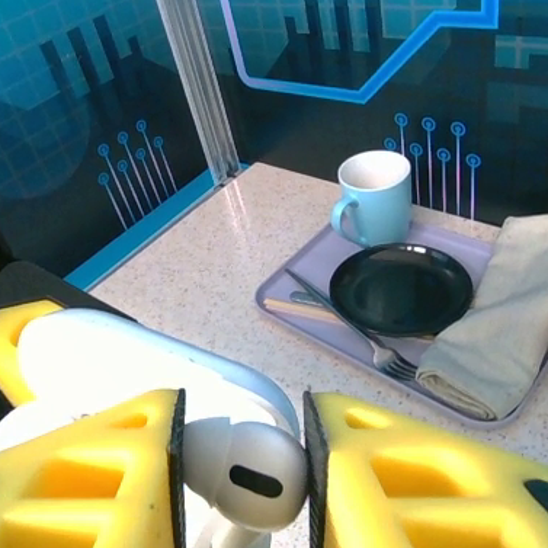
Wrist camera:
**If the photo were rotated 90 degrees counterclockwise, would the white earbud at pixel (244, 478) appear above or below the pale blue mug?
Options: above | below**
below

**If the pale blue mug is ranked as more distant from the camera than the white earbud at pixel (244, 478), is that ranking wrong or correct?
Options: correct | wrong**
correct

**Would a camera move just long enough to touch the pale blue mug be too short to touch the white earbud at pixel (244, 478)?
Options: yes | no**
no

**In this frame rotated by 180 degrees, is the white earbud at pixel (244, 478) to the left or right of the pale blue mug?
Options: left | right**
right

